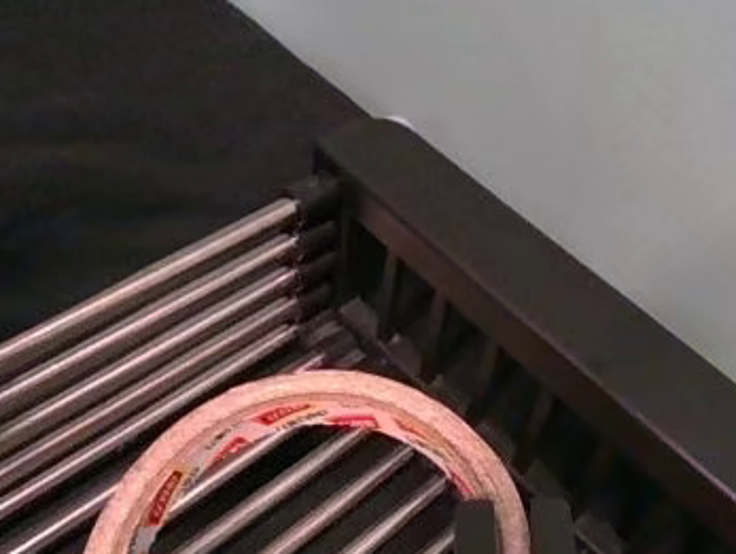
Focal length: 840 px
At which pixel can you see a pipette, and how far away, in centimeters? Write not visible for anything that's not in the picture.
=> not visible
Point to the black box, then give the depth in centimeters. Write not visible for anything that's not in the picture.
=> (647, 385), 22cm
